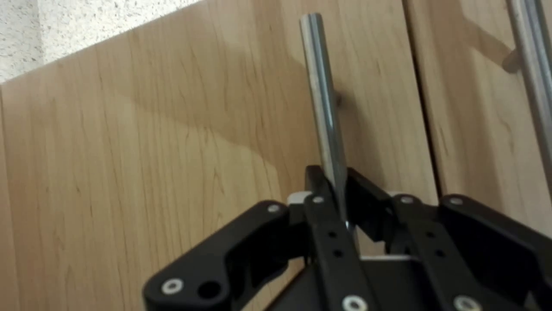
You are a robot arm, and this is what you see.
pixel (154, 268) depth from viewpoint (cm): 24
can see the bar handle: Y
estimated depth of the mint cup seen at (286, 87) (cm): not in the image
